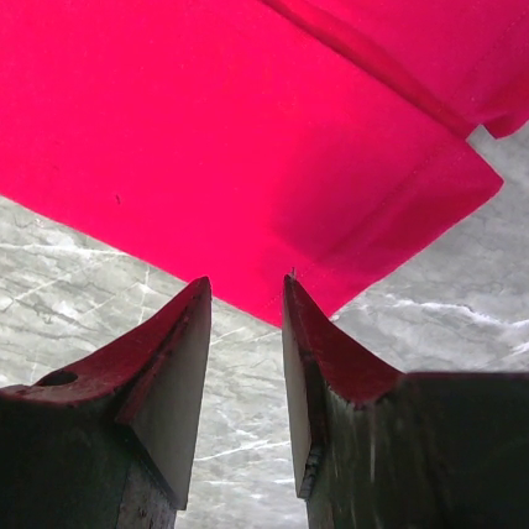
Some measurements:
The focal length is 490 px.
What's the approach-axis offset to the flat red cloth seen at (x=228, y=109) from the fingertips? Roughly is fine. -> 5 centimetres.
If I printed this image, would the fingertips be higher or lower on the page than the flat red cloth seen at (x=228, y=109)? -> Lower.
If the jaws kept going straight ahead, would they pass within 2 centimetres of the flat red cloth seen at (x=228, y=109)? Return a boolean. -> False
